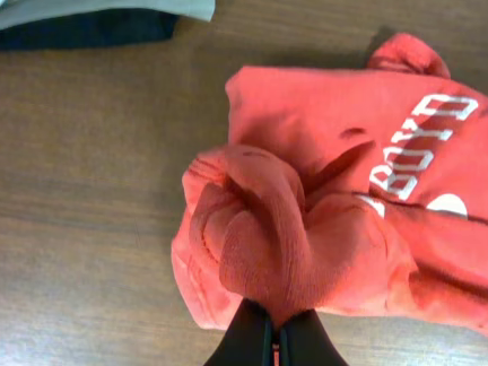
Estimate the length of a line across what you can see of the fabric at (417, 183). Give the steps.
Real size ≈ 20.8 cm
Edges: (404, 315), (431, 50)
Size in the image = √((431 - 404)² + (315 - 50)²) = 266 px
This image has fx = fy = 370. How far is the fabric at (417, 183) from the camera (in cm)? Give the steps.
Depth = focal length × real size / size in the image = 370 × 20.8 / 266 = 28.9 cm
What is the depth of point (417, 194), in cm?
28.0
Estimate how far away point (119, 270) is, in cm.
27.9
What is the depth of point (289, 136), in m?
0.27
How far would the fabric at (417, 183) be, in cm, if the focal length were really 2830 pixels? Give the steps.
Depth = focal length × real size / size in the image = 2830 × 20.8 / 266 = 221.3 cm
